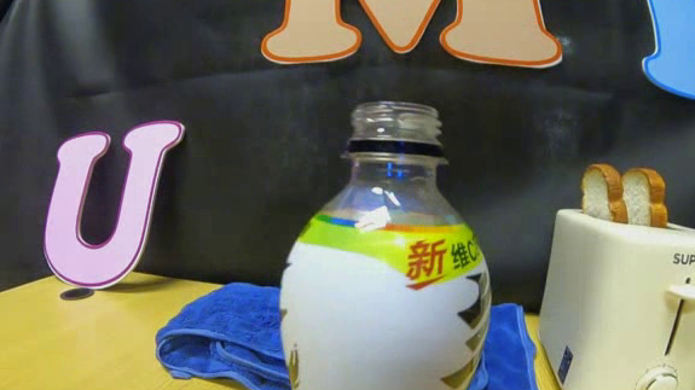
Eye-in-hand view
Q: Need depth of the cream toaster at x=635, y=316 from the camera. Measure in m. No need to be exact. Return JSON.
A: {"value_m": 0.18}
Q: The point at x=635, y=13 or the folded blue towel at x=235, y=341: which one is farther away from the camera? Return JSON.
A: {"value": "point at x=635, y=13"}
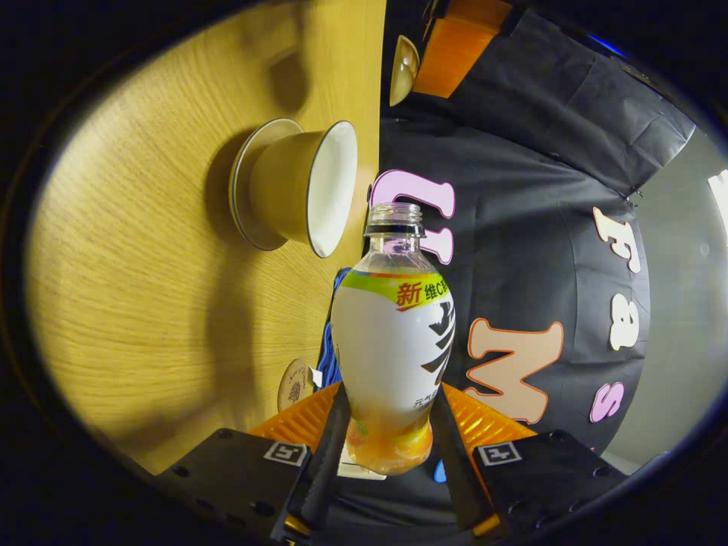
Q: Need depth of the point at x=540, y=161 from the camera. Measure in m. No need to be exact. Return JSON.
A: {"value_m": 0.60}
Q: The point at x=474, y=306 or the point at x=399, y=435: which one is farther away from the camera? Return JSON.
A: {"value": "point at x=474, y=306"}
